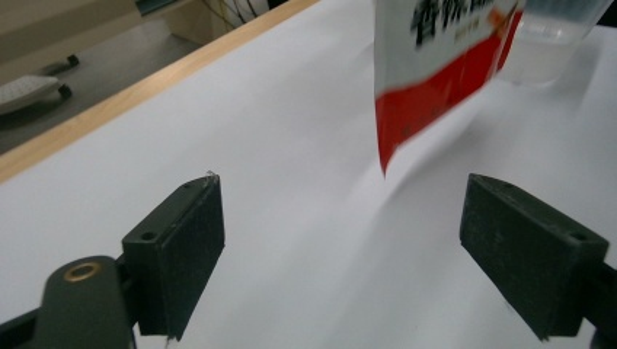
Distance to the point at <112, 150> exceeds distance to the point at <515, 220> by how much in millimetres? 248 millimeters
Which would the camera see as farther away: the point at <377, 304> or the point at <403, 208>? the point at <403, 208>
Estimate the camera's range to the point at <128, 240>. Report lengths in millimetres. 65 millimeters
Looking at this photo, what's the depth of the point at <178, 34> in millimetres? 1881 millimeters
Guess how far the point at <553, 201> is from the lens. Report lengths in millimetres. 236 millimeters
